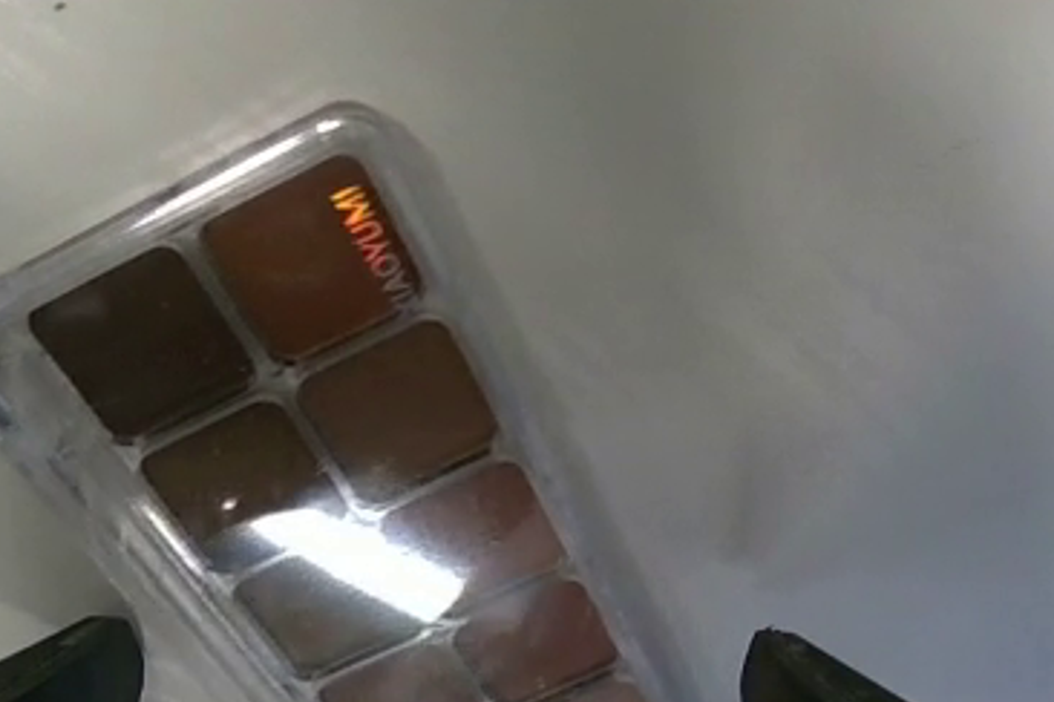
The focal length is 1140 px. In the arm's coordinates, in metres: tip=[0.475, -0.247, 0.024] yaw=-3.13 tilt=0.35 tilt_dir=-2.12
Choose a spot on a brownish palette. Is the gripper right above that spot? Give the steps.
Brownish palette: pixel (378, 525)
Spot straight below the gripper: (428, 629)
Error right in the picture ≈ -0.006 m
Error up in the picture ≈ 0.017 m
Picture right, in the arm's axes = (cos(yaw), sin(yaw)) = (cos(-3.13), sin(-3.13)) = (-1.000, -0.012)
Picture up, in the arm's axes = (-sin(yaw), cos(yaw)) = (0.012, -1.000)
Move = error right × picture right + error up × picture up = -0.006 × (-1.000, -0.012) + 0.017 × (0.012, -1.000) = (0.006, -0.017) m
New position = tip + move = (0.475, -0.247) + (0.006, -0.017) = (0.481, -0.264) m
Distance to move = √(0.006² + (-0.017)²) = 0.018 m
Lined up (within 0.02 m)? 0.018 < 0.02, so yes
